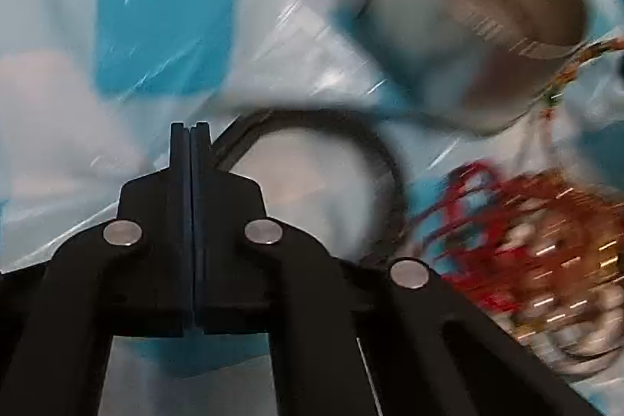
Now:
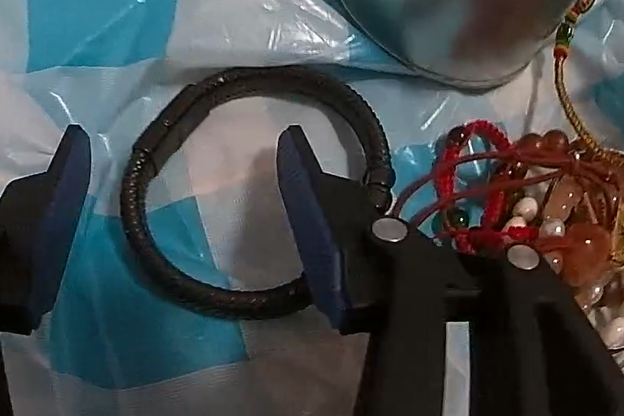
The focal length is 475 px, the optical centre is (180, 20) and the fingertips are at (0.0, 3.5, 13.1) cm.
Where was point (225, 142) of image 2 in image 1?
[271, 169]
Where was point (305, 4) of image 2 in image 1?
[341, 52]
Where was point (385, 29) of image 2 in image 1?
[407, 79]
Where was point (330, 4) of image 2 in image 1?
[362, 55]
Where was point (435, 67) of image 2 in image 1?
[447, 113]
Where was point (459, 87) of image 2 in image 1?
[467, 131]
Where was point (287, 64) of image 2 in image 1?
[325, 105]
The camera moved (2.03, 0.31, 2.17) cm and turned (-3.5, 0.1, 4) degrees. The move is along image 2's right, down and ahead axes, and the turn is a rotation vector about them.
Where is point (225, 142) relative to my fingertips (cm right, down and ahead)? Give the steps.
Same point in image 1: (271, 169)
Lens distortion: small
Without the rotation = (271, 169) rotated by (3.5, -0.1, -4) degrees = (278, 131)
Parallax in x = 278 - 225 = 53 px
Pixels from centre = 278 - 180 = 98 px
Depth = (focal length · move right - pixels from centre · move ahead) / parallax = (475 · 2.03 - 98 · 2.17) / 53 = (964.25 - 212.66) / 53 = 751.59 / 53 = 14.2 cm
Right of the camera = (x - centre x) · depth / focal length = (225 - 180) · 14.2 / 475 = 1.3 cm
Down from the camera = (y - centre y) · depth / focal length = (142 - 20) · 14.2 / 475 = 3.6 cm
From the fingertips = (right, down, depth) - fingertips = (1.3, 3.6, 14.2) - (0.0, 3.5, 13.1) = (1.3, 0.1, 1.1) cm
Between the fingers? maybe
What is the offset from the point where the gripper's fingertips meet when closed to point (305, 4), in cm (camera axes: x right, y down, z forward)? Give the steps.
Same point in image 1: (341, 52)
Lens distortion: too large to triangulate
Estimated depth ≈ 15.1 cm
Right of the camera = (x - centre x) · depth / focal length = (305 - 180) · 15.1 / 475 = 4.0 cm
Down from the camera = (y - centre y) · depth / focal length = (4 - 20) · 15.1 / 475 = -0.5 cm
From the fingertips = (right, down, depth) - fingertips = (4.0, -0.5, 15.1) - (0.0, 3.5, 13.1) = (4.0, -4.0, 2.0) cm
Between the fingers? no
